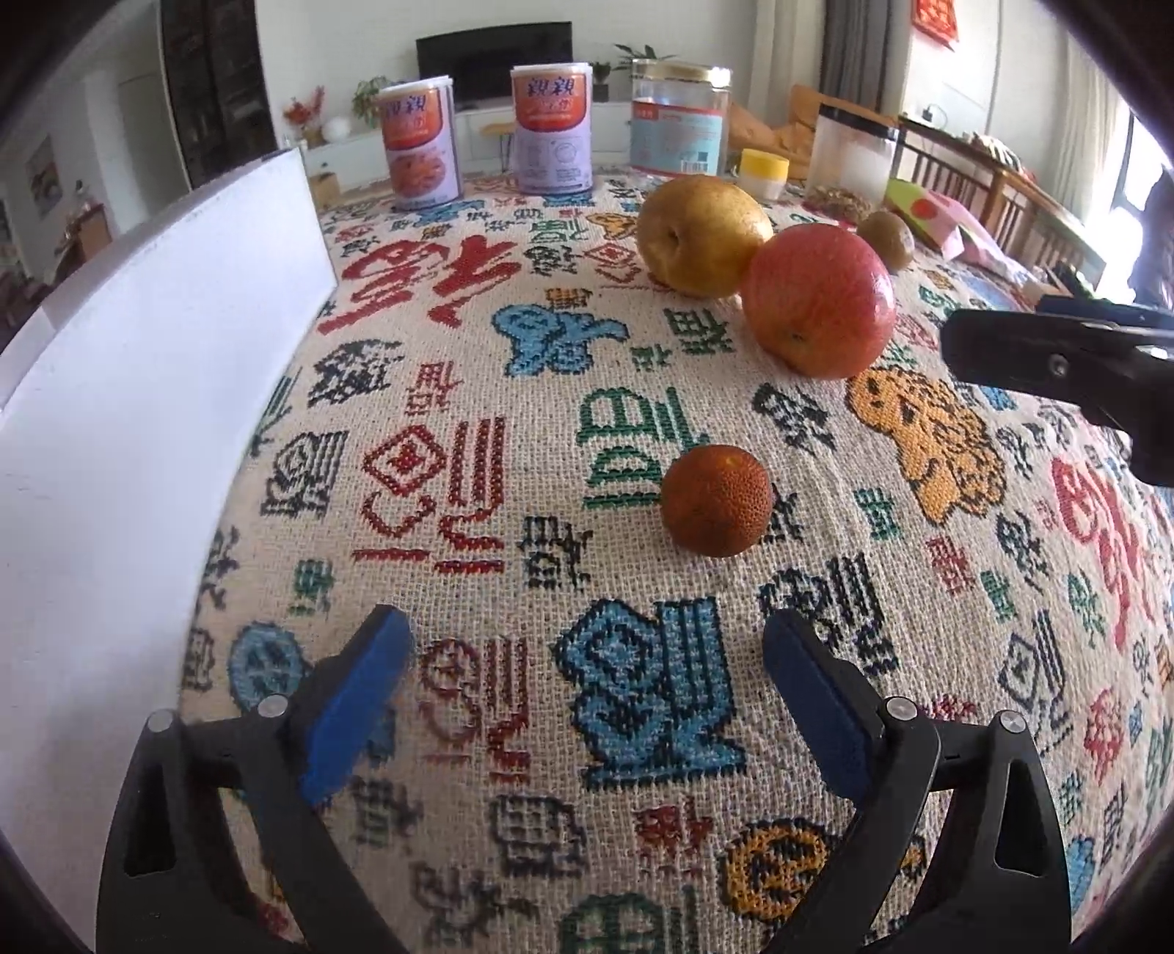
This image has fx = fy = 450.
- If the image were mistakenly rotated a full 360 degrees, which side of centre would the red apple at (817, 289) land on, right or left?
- right
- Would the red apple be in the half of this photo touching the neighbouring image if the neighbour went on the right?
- yes
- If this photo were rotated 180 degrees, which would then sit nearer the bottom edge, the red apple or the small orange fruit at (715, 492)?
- the red apple
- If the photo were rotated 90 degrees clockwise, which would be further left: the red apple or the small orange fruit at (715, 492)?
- the small orange fruit
